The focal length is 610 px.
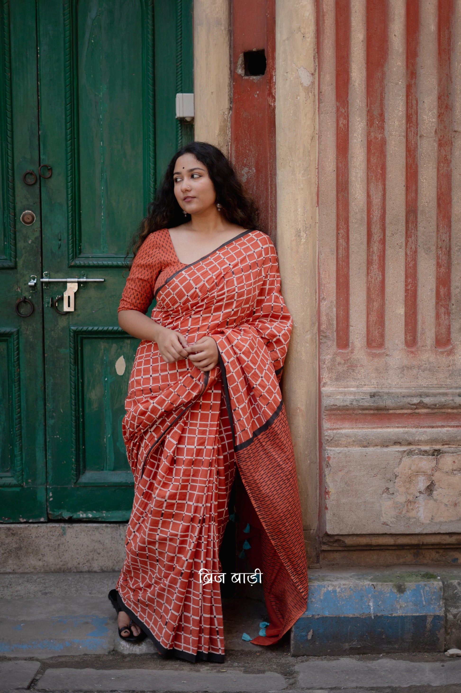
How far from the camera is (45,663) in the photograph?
2.21m

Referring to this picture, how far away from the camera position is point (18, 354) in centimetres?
295

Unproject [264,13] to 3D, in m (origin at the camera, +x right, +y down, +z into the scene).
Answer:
(0.14, -1.34, 2.45)

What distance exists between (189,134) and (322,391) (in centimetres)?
137

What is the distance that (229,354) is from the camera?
7.06 ft

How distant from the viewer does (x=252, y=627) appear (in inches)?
96.5

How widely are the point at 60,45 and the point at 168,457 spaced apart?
78.2 inches

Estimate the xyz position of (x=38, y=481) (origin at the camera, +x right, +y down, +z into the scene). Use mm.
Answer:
(-935, 658, 2969)

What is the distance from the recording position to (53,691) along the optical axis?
2023 millimetres

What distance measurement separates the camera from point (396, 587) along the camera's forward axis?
229 cm

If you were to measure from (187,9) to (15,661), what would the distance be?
110 inches

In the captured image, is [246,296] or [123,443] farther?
[123,443]

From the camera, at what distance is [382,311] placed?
2.41 metres

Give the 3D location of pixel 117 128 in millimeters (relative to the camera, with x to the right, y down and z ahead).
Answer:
(-532, -1024, 2861)

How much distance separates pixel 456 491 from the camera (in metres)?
2.38

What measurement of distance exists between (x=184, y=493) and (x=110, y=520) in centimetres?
97

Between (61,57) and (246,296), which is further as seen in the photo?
(61,57)

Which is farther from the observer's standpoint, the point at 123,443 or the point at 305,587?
the point at 123,443

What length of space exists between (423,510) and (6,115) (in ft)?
8.33

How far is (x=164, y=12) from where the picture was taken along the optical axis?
2.81 m

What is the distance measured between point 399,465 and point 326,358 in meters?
0.50
